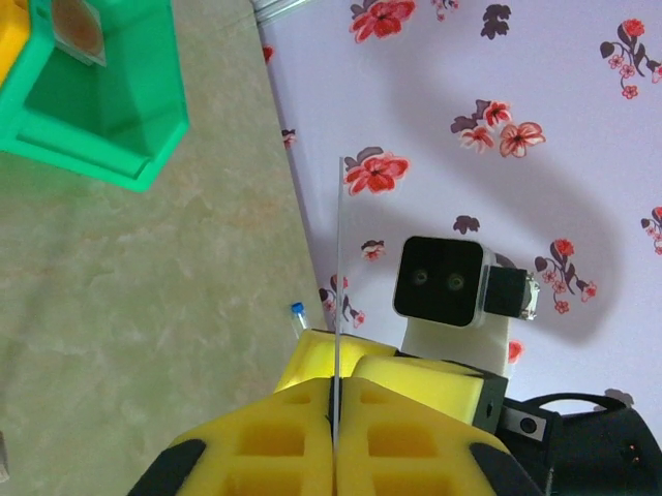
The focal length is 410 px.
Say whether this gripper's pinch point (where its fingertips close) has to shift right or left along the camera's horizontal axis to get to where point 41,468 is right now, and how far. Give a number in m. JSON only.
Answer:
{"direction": "left", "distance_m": 0.168}

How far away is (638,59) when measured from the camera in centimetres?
60.0

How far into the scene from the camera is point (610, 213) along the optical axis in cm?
61.7

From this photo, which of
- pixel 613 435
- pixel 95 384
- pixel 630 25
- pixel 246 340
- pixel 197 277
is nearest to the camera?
pixel 613 435

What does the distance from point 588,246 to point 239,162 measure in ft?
1.78

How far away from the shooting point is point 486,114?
66.8 centimetres

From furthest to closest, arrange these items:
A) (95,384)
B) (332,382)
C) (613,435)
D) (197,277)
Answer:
(197,277), (95,384), (613,435), (332,382)

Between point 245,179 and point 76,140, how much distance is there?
0.30 metres

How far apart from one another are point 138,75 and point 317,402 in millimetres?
344

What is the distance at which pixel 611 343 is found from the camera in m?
0.62

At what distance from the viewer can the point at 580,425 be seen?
0.671 feet

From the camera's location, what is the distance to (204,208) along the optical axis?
0.45 metres

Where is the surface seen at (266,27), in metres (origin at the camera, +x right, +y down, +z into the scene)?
(-0.127, -0.432, 0.792)

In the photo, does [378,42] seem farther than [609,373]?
Yes

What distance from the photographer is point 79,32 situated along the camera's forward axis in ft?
1.05

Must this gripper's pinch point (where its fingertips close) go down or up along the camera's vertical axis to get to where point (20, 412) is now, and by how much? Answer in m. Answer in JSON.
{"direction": "down", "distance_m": 0.064}

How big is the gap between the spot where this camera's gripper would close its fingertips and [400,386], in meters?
0.03

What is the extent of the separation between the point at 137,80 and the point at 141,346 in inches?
8.53

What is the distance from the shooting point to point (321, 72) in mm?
758

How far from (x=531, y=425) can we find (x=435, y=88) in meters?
0.64

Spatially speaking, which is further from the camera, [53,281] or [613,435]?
[53,281]

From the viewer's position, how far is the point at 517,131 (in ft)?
2.15

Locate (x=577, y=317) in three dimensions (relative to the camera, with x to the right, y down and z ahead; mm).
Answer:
(387, 110, 633)

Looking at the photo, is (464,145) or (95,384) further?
(464,145)

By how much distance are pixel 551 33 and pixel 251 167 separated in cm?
51.6

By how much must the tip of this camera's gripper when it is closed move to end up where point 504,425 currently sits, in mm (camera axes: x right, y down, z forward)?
(70, 43, 70)

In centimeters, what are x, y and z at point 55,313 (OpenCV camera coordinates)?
(-18.0, 4.3, 26.2)
